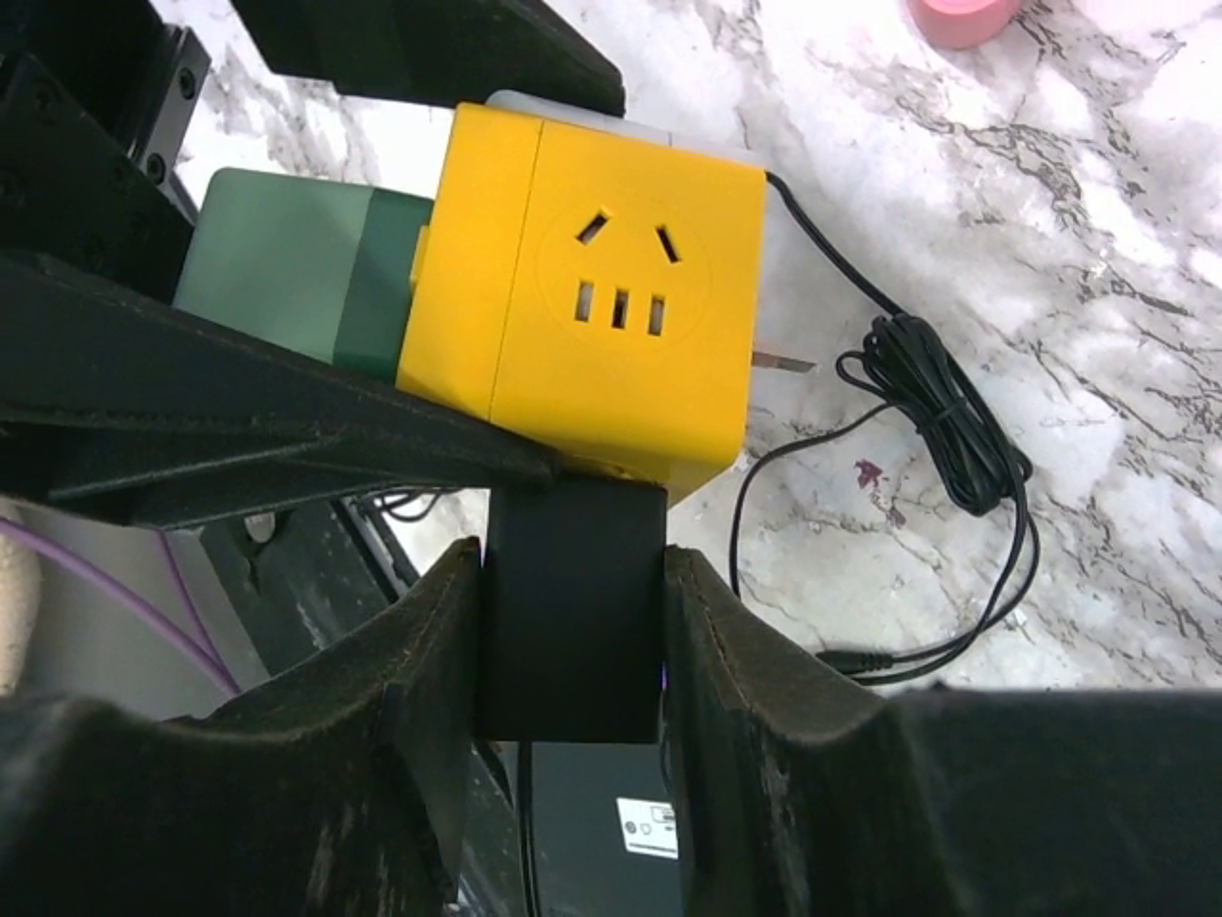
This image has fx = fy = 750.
If the photo were rotated 90 degrees counterclockwise, would the pink power strip appear below or above the yellow cube socket?
Answer:
Above.
Asked which side of the pink power strip the yellow cube socket is on, which answer would be the truth, right or left?
Answer:
Left.
Using the usual image convention with the origin at the top-left corner, which has a greater row index: the pink power strip or the yellow cube socket?
Answer:
The yellow cube socket.
If the camera's near clipping plane were pushed steadily outward, which of the pink power strip or the yellow cube socket would get clipped first?
Answer:
The yellow cube socket.
